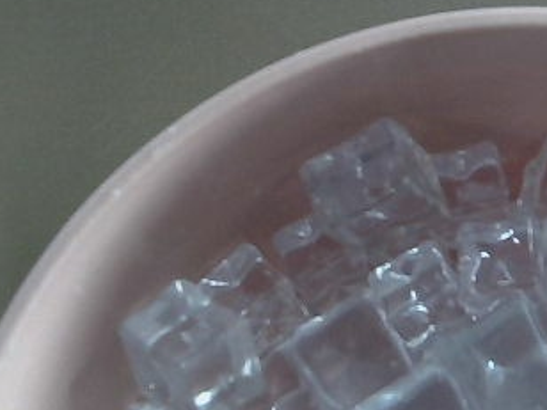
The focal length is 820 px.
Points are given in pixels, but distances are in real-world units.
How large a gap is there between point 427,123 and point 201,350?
7.0 centimetres

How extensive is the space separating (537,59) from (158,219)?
7.8cm

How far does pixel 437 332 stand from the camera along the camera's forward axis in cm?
17.8

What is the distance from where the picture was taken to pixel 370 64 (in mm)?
148

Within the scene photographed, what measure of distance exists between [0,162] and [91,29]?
1.95 inches

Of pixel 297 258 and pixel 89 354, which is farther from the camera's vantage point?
pixel 297 258

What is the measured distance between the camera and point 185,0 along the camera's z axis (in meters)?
0.26

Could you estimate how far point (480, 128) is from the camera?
7.16 inches

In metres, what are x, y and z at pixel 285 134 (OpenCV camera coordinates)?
(0.002, -0.014, 0.164)

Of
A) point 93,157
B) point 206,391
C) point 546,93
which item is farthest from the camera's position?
point 93,157

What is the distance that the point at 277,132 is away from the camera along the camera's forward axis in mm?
162

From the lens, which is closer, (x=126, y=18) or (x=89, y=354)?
(x=89, y=354)

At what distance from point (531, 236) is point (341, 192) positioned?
0.142 feet

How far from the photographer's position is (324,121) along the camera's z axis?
0.17m

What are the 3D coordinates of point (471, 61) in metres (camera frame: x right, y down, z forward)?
(0.037, -0.027, 0.152)

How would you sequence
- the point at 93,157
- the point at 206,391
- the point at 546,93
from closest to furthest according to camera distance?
1. the point at 546,93
2. the point at 206,391
3. the point at 93,157

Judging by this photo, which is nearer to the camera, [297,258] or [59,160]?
[297,258]

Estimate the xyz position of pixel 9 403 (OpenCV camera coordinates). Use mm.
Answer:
(-47, 36, 151)

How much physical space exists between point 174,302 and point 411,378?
54 mm

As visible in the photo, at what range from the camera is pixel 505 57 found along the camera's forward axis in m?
0.15

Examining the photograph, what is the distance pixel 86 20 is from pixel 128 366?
12.1cm

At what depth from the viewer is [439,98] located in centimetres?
16.8

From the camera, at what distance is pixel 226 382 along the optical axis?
18.3 cm
